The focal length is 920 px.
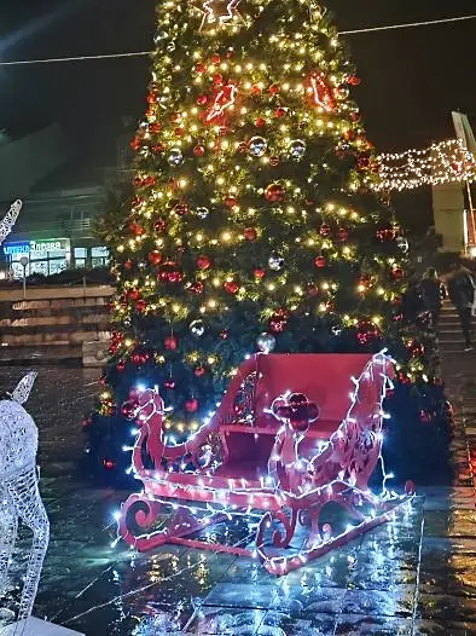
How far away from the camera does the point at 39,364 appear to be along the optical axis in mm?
20498

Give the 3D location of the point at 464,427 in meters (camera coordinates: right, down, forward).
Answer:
(2.51, 1.20, 10.69)

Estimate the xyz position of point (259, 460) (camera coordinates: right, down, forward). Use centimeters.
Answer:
(15, 105, 703)

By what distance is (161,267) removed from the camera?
8.12 meters

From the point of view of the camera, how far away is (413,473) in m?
8.09

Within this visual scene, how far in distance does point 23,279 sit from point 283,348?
26.3m

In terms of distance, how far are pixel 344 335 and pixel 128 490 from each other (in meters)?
2.29

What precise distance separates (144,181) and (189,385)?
6.21ft

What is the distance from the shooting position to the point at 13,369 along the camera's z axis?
19500 mm

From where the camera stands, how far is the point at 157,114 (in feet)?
27.4

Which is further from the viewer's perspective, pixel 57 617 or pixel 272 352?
pixel 272 352

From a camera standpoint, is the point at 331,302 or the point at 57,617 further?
the point at 331,302

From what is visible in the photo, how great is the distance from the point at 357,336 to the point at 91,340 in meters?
13.0

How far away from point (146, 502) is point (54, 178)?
4966 cm

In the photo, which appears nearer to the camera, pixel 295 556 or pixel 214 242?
pixel 295 556

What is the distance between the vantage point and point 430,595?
5192 millimetres

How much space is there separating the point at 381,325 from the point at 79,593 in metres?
3.89

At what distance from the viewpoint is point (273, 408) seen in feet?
19.4

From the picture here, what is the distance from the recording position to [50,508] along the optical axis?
7353 mm

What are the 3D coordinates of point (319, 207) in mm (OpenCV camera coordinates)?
(709, -969, 8075)

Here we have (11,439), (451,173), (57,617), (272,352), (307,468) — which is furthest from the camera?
(451,173)

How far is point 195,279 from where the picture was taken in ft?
26.6

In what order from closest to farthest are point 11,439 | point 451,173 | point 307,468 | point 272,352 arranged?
point 11,439 < point 307,468 < point 272,352 < point 451,173
